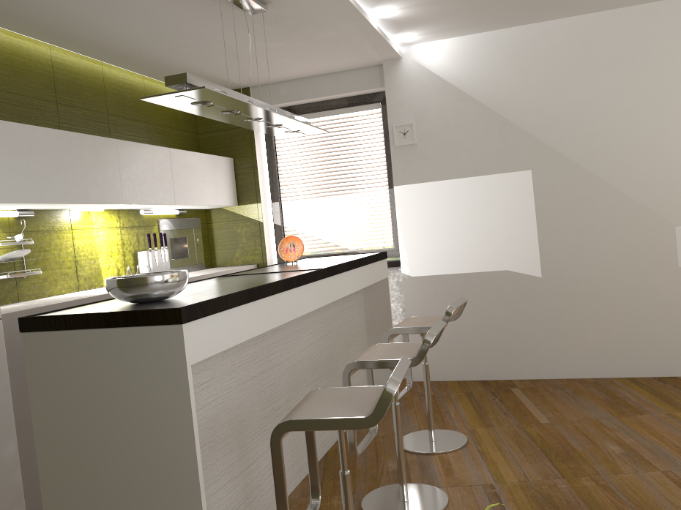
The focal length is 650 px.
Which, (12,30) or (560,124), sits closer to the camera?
(12,30)

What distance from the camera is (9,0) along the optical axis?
3.35 metres

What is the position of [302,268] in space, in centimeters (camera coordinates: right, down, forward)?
(-23, 8, 380)

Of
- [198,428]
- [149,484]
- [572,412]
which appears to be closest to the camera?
[149,484]

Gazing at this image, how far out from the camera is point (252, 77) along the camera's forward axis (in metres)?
5.46

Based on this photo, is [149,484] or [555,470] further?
[555,470]

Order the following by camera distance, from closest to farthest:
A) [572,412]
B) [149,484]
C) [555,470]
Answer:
1. [149,484]
2. [555,470]
3. [572,412]

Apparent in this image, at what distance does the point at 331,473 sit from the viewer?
357cm

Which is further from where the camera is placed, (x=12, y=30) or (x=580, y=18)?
(x=580, y=18)

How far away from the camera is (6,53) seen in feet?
12.7

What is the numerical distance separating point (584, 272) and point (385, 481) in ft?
8.26

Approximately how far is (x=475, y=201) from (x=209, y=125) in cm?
252

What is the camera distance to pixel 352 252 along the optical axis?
580 cm

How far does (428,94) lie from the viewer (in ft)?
17.2

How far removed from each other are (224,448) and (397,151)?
10.7ft

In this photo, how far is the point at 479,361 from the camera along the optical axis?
5268 millimetres

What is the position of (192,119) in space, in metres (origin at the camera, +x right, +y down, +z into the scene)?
(-1.35, -1.23, 5.91)

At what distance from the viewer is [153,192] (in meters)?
4.63

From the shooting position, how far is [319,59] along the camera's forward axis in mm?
5098

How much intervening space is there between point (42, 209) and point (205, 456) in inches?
88.9

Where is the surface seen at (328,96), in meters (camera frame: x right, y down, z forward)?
(-0.10, -1.37, 5.64)

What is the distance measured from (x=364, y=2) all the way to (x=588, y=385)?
3155mm

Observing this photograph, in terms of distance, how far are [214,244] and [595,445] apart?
147 inches
